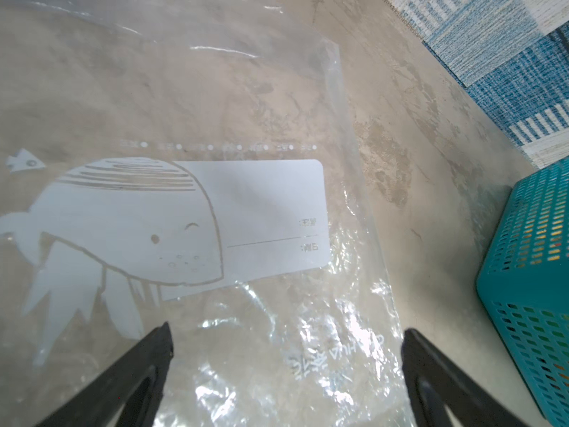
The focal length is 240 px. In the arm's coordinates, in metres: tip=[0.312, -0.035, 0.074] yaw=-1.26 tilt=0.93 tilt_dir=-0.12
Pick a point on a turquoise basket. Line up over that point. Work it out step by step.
Turquoise basket: at (558, 280)
Where the gripper would land: (234, 329)
Gap right in the image ≈ 0.268 m
Gap up in the image ≈ 0.029 m
Image right, in the arm's axes = (cos(yaw), sin(yaw)) = (cos(-1.26), sin(-1.26)) = (0.306, -0.952)
Image up, in the arm's axes = (-sin(yaw), cos(yaw)) = (0.952, 0.306)
Move = gap right × image right + gap up × image up = 0.268 × (0.306, -0.952) + 0.029 × (0.952, 0.306) = (0.110, -0.246) m
Goal = tip + move = (0.312, -0.035) + (0.110, -0.246) = (0.422, -0.281) m
Length of the move = √(0.110² + (-0.246)²) = 0.269 m
Lined up already (within 0.02 m)? 0.269 ≥ 0.02, so no
